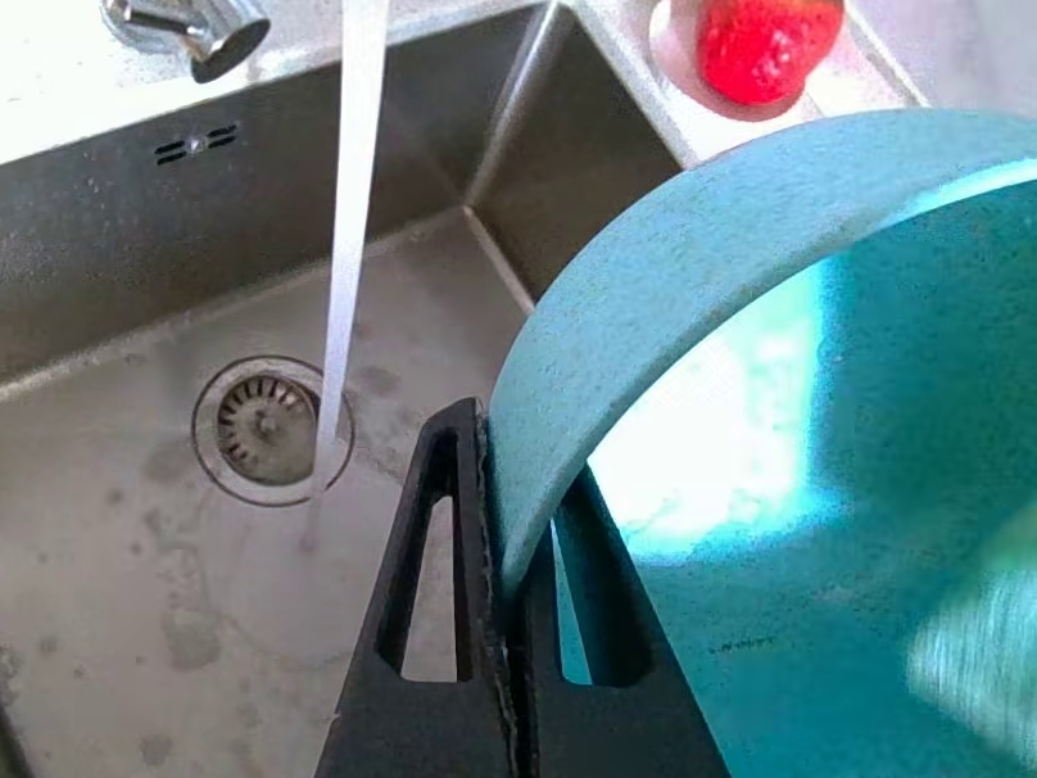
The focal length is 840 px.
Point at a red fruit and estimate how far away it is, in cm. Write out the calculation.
Position in the image: (764, 40)
Edge pixels: (694, 52), (831, 52)
Apparent size = 831 - 694 = 137 px
True size ~ 7.7 cm
Depth = focal length * true size / apparent size = 840 * 7.7 / 137 = 47.2 cm
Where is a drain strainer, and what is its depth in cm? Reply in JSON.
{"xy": [267, 433], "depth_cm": 61.2}
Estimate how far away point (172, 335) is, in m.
0.622
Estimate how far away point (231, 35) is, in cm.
37.4
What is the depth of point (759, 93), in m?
0.494
